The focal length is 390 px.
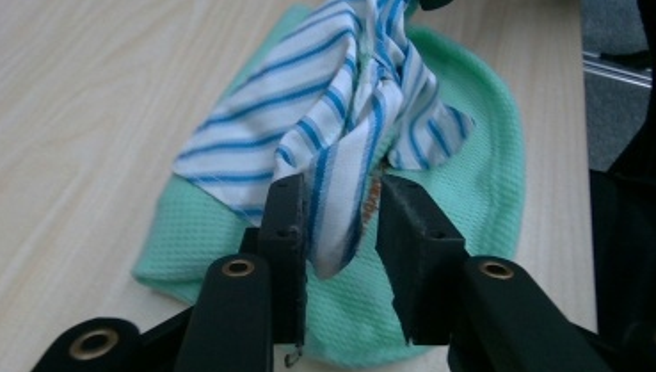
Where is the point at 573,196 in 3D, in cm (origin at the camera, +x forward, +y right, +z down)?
(18.8, 11.6, 0.5)

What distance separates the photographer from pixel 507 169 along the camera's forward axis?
184 millimetres

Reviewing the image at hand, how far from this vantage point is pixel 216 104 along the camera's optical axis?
19.6cm

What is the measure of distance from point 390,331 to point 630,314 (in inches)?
7.39

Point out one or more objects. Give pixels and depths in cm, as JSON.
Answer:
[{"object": "striped cloth", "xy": [324, 121], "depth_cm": 10.8}]

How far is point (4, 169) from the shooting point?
0.168 meters

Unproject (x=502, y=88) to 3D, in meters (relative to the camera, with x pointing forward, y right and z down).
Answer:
(0.205, 0.091, -0.051)

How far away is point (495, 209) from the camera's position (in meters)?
0.178

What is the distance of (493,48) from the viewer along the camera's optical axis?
0.235m

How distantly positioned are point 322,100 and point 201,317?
0.069 m

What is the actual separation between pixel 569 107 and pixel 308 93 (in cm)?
16.5

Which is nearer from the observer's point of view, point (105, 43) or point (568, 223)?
point (568, 223)

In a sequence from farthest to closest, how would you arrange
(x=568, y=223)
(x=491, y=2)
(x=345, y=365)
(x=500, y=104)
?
(x=491, y=2) > (x=500, y=104) > (x=568, y=223) > (x=345, y=365)

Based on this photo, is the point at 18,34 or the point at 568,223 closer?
the point at 568,223

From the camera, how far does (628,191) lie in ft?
0.968

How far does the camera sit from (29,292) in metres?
0.143

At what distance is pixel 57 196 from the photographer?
6.44 inches

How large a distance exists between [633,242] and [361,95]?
0.807ft
